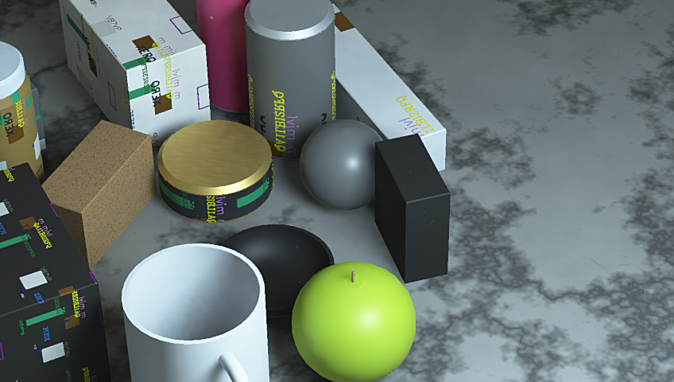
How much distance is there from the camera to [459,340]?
1292 millimetres

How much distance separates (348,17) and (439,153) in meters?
0.21

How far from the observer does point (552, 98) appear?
1.49 m

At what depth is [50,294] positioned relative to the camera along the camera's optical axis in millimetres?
1198

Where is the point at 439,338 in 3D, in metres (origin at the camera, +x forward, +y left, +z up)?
(1.293, -0.071, -0.101)

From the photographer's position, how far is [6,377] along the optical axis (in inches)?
48.00

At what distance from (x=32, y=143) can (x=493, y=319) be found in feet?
1.15

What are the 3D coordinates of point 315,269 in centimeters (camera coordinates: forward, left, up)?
(133.3, 1.5, -5.6)

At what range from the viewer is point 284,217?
4.554ft

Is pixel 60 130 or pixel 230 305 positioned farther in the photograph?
pixel 60 130

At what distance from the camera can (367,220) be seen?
138.5cm

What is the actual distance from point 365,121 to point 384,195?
0.335ft

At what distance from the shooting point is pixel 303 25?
1360 mm

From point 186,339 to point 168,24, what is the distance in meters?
0.27

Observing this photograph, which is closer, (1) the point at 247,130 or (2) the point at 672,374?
(2) the point at 672,374

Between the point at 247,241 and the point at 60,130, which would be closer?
the point at 247,241

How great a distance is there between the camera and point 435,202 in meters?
1.29
